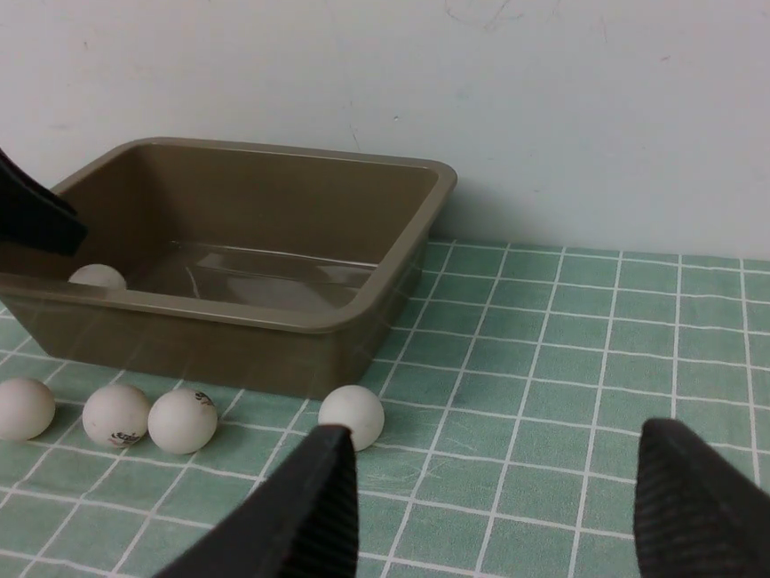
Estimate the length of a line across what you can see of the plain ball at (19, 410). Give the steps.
Physical span: about 3.9 cm
Edges: (19, 378), (19, 440)
Span in pixels = 440 - 378 = 62 px
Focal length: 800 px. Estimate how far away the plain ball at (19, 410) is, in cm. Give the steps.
Distance from the camera = focal length * physical span / span in pixels = 800 * 3.9 / 62 = 50.3 cm
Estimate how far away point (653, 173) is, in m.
0.641
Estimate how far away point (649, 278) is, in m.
0.646
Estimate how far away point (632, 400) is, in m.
0.529
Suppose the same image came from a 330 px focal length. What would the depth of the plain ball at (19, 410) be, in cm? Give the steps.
Distance from the camera = focal length * physical span / span in pixels = 330 * 3.9 / 62 = 20.8 cm
